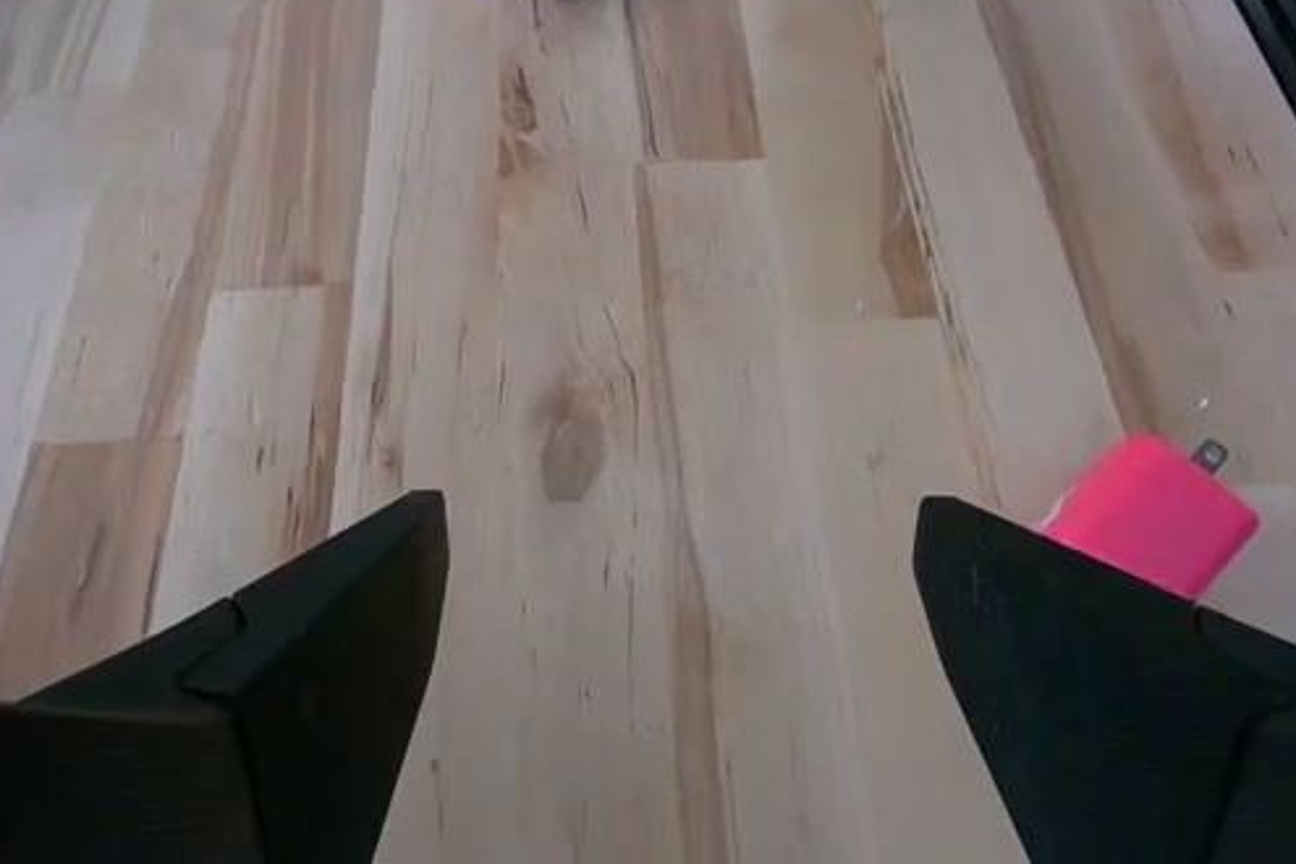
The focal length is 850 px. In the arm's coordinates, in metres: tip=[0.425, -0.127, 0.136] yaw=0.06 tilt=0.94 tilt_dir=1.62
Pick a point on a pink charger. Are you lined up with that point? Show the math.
Pink charger: at (1150, 517)
Where the gripper would land if lowered straight down: (638, 739)
Error right in the image ≈ 0.115 m
Error up in the image ≈ 0.040 m
Image right, in the arm's axes = (cos(yaw), sin(yaw)) = (cos(0.06), sin(0.06)) = (0.998, 0.060)
Image up, in the arm's axes = (-sin(yaw), cos(yaw)) = (-0.060, 0.998)
Move = error right * image right + error up * image up = 0.115 * (0.998, 0.060) + 0.040 * (-0.060, 0.998) = (0.112, 0.047) m
New position = tip + move = (0.425, -0.127) + (0.112, 0.047) = (0.537, -0.080) m
Distance to move = sqrt(0.112^2 + 0.047^2) = 0.121 m
Lined up (within 0.02 m)? 0.121 >= 0.02, so no
